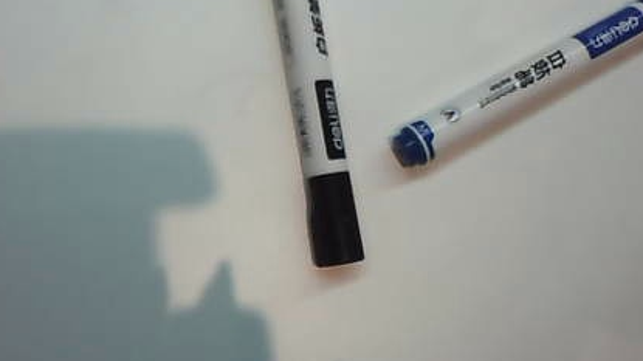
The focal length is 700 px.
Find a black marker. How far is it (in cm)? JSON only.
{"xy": [333, 226], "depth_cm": 23.6}
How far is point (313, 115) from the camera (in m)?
0.240
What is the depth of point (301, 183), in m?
0.251
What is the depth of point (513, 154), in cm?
26.8
